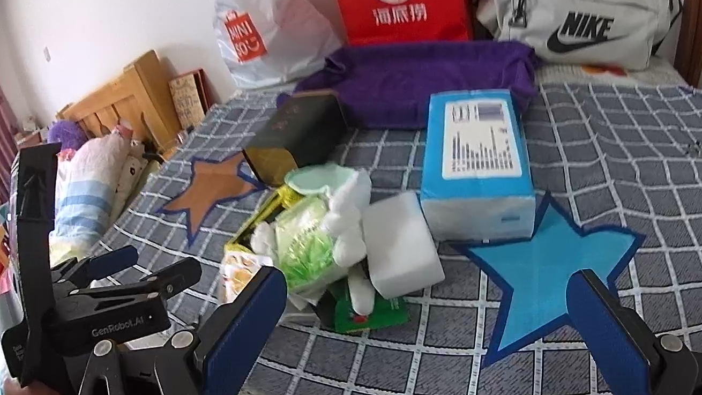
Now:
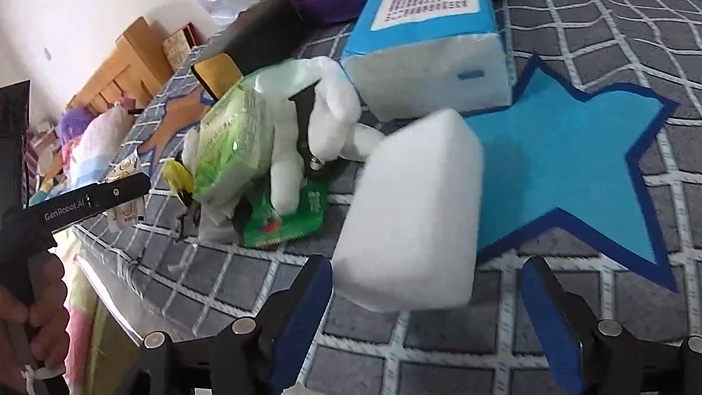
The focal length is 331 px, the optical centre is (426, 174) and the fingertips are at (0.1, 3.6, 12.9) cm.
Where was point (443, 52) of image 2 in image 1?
[496, 205]
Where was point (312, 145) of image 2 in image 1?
[398, 263]
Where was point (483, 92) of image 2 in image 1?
[515, 228]
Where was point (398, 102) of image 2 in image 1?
[455, 231]
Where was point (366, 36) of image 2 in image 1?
[439, 182]
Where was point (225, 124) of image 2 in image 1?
[307, 229]
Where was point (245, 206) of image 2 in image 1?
[329, 298]
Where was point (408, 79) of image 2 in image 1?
[467, 218]
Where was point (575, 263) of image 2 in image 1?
[576, 345]
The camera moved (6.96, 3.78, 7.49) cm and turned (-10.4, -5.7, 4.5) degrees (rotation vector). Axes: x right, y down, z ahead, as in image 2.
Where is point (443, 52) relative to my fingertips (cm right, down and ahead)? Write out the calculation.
Same point in image 1: (496, 205)
Lens distortion: small
With the camera's turn undone = (496, 205) rotated by (10.4, 5.7, -4.5) degrees = (531, 138)
Disparity in x = 531 − 443 = 88 px
Pixels from centre = 531 − 426 = 105 px
Depth = (focal length × move right − pixels from centre × move ahead) / disparity = (331 × 6.96 − 105 × 7.49) / 88 = (2303.76 − 786.45) / 88 = 1517.31 / 88 = 17.2 cm
Right of the camera ≈ 0.9 cm
Down from the camera ≈ -6.7 cm
Offset = (right, down, depth) − fingertips = (0.9, -6.7, 17.2) − (0.1, 3.6, 12.9) = (0.8, -10.3, 4.3) cm
Between the fingers? no
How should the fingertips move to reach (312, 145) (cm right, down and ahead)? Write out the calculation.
Same point in image 1: (398, 263)
Lens distortion: small
With the camera's turn undone = (398, 263) rotated by (10.4, 5.7, -4.5) degrees = (436, 201)
Disparity in x = 436 − 312 = 124 px
Pixels from centre = 436 − 426 = 10 px
Depth = (focal length × move right − pixels from centre × move ahead) / disparity = (331 × 6.96 − 10 × 7.49) / 124 = (2303.76 − 74.9) / 124 = 2228.86 / 124 = 18.0 cm
Right of the camera ≈ -6.5 cm
Down from the camera ≈ -1.7 cm
Offset = (right, down, depth) − fingertips = (-6.5, -1.7, 18.0) − (0.1, 3.6, 12.9) = (-6.6, -5.3, 5.1) cm
Between the fingers? no
